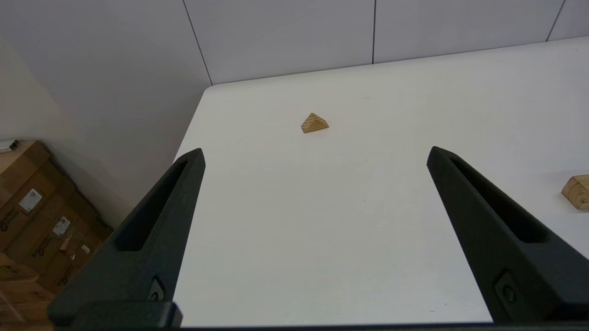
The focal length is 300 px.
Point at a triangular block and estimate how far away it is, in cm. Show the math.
Position in the image: (314, 123)
Endpoints: (302, 124), (323, 119)
Size in pixels = √((323 - 302)² + (124 - 119)²) = 22 px
Real size ≈ 4.1 cm
Depth = focal length · real size / size in pixels = 300 · 4.1 / 22 = 55.9 cm
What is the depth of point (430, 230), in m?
0.36
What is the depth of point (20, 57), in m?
0.67
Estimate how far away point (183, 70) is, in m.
0.70
